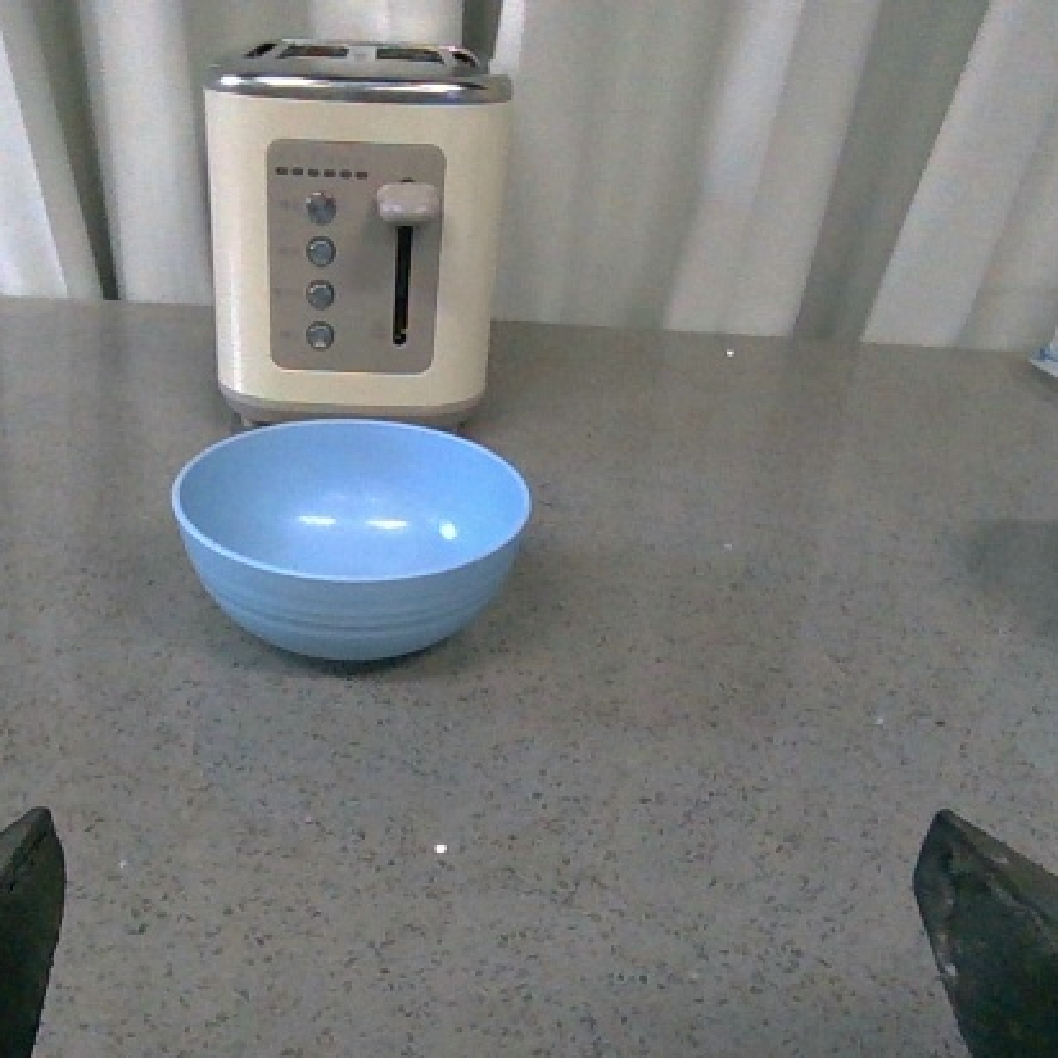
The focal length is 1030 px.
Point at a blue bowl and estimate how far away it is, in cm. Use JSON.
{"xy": [353, 537], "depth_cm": 45.3}
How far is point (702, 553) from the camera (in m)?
0.48
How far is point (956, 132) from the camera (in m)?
0.70
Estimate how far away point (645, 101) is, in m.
0.71
